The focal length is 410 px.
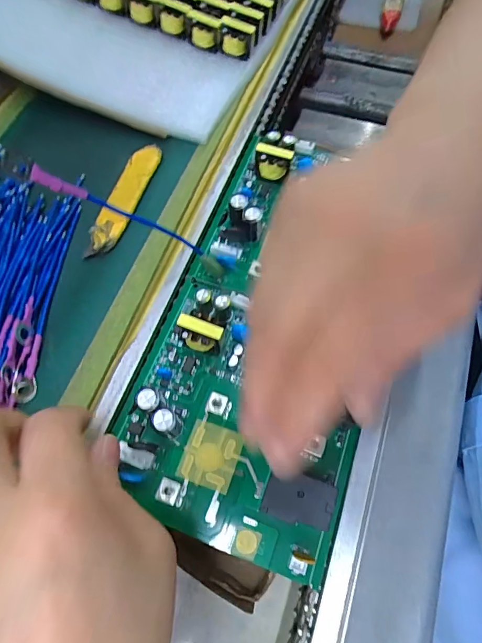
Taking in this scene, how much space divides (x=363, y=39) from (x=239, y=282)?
49.5 cm

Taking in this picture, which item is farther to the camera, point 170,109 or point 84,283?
point 170,109

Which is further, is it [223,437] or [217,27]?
[217,27]

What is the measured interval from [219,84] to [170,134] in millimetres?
56

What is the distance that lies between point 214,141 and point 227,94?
0.041 metres

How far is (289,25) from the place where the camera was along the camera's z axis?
342mm

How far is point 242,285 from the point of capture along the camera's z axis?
25.3 cm

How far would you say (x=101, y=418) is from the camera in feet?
0.699

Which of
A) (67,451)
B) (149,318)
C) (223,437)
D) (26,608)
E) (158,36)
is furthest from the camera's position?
(158,36)

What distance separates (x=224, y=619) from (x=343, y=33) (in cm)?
64.0

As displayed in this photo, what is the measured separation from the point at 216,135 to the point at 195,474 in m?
0.225

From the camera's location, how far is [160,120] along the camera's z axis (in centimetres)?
28.0

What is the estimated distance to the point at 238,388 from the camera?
22.6 cm

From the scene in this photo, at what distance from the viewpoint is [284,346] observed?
0.130 meters

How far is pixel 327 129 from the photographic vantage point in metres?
0.454

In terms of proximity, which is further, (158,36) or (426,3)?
(426,3)

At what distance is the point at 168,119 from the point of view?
0.916 ft

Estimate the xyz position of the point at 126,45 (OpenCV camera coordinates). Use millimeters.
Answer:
(-84, -202, 297)

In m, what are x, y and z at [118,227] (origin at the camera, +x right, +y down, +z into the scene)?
(-0.077, -0.059, 0.254)

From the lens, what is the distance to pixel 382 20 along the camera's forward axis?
508 millimetres

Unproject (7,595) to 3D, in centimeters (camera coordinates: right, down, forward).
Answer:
(-6.4, 7.4, 11.0)

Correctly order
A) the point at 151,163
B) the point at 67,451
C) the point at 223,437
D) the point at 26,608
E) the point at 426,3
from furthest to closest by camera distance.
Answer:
the point at 426,3, the point at 151,163, the point at 223,437, the point at 67,451, the point at 26,608

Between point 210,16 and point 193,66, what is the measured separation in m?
0.033
